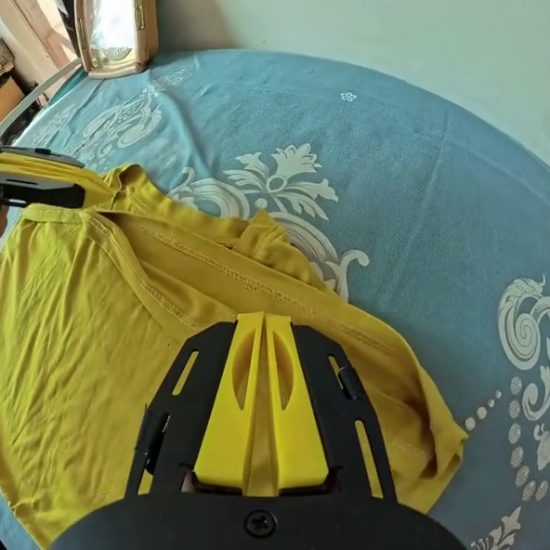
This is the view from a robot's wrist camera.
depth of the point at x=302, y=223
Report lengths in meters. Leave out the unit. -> 0.272
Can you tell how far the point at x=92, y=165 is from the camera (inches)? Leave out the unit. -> 15.3
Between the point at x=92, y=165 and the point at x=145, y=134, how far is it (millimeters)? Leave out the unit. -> 113
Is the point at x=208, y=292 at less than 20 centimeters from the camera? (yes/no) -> No
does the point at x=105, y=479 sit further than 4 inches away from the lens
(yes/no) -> Yes
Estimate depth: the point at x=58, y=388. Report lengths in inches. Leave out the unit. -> 8.4
